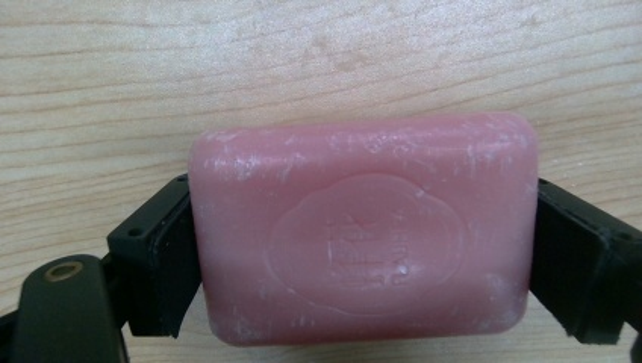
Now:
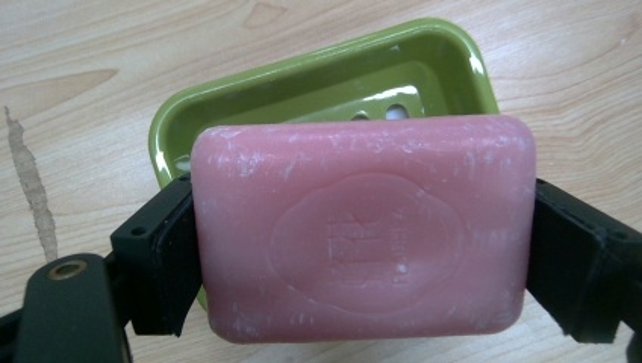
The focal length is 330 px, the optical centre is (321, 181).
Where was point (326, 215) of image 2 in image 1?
moved
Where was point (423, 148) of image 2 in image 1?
moved
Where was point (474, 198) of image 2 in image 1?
moved
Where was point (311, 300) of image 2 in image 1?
moved
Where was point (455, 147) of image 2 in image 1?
moved
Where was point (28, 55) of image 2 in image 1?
out of view
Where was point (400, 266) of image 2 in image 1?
moved
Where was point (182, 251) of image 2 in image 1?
on the gripper
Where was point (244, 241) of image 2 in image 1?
moved
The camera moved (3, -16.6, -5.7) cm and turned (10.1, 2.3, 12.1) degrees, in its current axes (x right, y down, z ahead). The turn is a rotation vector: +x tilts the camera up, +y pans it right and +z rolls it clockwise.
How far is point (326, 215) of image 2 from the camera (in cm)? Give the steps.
Same point in image 1: it moved, so can't triangulate
Estimated depth ≈ 7.2 cm
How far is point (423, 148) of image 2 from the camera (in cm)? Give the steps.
Same point in image 1: it moved, so can't triangulate
Estimated depth ≈ 7.0 cm
